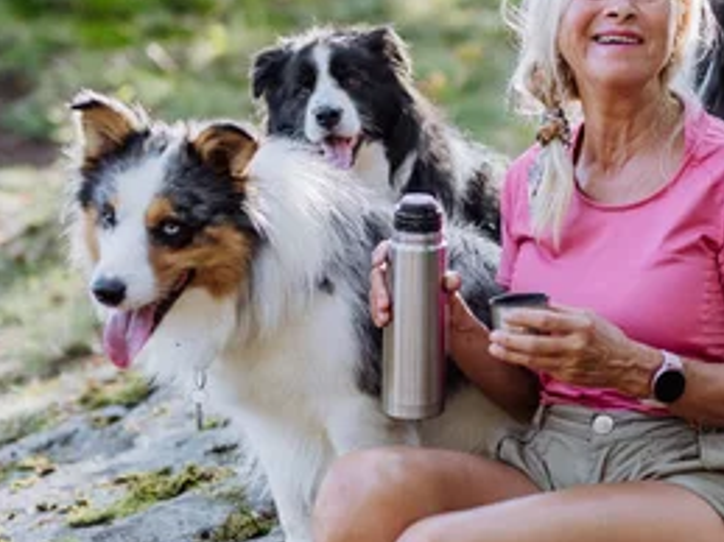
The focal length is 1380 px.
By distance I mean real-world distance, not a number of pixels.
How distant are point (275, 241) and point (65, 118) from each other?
7303 mm

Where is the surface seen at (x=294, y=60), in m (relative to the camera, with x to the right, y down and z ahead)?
(-0.22, -0.69, 4.54)

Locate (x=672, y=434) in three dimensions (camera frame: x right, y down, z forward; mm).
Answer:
(617, 327, 2721)

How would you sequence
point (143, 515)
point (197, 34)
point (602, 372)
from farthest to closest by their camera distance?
point (197, 34)
point (143, 515)
point (602, 372)

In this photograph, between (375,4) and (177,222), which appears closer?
(177,222)

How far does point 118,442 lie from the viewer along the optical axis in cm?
494

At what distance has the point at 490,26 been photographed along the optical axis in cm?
1122

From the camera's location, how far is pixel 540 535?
253cm

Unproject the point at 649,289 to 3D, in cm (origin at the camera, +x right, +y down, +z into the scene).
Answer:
(57, 4, 272)

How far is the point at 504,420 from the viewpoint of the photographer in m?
3.22

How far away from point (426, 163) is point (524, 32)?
1513mm

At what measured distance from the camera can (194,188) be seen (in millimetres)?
3025

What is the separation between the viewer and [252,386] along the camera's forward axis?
3.27 m

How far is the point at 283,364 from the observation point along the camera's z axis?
127 inches

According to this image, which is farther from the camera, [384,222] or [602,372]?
[384,222]

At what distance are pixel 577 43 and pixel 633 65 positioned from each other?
0.15 metres

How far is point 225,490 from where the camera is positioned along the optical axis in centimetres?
430

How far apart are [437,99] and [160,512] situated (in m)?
5.90

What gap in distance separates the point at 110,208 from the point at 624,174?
43.8 inches

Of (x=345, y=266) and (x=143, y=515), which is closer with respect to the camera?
(x=345, y=266)

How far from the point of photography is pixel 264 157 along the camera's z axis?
10.7ft

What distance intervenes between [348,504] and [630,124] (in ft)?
3.23

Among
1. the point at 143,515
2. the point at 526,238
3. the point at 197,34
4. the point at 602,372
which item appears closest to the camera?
the point at 602,372
